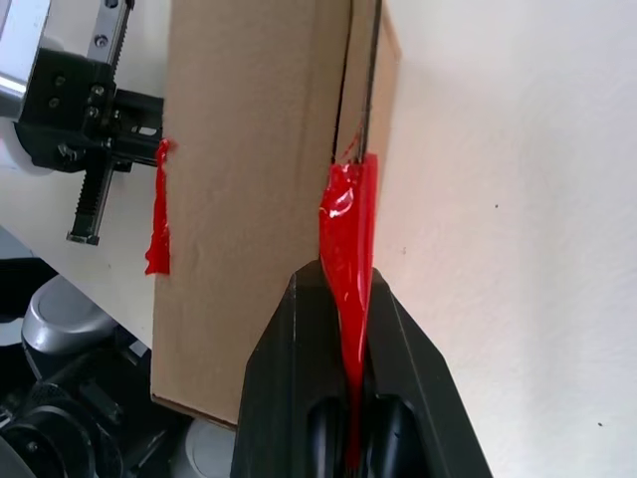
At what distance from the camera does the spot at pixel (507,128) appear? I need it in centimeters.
18 cm
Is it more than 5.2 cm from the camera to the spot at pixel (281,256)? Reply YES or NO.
YES
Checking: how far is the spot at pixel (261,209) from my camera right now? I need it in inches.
4 in
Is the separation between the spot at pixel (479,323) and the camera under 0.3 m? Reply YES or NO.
YES
